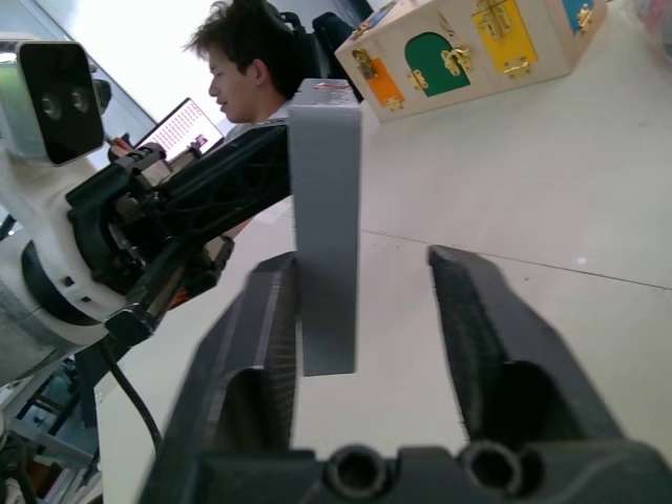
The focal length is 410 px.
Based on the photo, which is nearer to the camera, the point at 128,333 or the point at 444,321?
the point at 444,321

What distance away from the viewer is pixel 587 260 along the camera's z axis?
259mm

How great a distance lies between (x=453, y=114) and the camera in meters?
0.518

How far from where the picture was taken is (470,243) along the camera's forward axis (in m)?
0.333

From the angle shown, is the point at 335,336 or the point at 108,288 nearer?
the point at 335,336

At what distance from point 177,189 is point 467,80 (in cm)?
43.4

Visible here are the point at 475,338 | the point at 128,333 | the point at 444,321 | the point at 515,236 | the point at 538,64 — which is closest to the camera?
the point at 475,338

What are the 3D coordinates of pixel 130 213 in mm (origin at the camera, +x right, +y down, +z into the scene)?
(-77, -13, 153)

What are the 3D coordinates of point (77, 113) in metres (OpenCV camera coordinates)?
(-0.095, -0.050, 0.149)

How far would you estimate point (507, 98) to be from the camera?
466 mm

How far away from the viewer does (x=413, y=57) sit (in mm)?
501

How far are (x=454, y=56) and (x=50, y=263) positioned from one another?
0.459m

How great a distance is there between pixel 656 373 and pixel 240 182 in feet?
0.695

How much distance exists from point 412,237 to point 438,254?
0.295 meters

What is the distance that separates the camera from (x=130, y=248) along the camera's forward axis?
0.155m

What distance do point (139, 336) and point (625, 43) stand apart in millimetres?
499

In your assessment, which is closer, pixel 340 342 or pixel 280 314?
pixel 280 314

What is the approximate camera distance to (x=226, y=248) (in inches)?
7.08

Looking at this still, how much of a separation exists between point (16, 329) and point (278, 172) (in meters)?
0.132

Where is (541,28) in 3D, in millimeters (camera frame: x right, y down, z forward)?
(200, -214, 394)

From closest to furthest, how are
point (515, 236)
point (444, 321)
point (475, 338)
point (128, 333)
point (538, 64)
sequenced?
point (475, 338)
point (444, 321)
point (128, 333)
point (515, 236)
point (538, 64)

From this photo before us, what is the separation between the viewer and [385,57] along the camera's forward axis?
52.4 cm

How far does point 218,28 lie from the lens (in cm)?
93.8
